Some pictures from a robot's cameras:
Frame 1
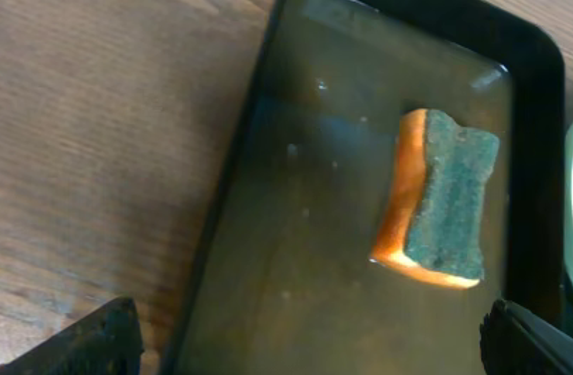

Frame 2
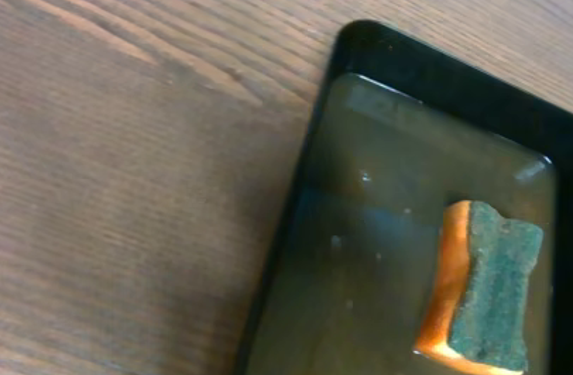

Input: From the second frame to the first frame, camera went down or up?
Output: down
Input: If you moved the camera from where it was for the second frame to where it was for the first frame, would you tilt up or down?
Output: down
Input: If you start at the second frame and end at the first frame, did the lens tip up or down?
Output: down
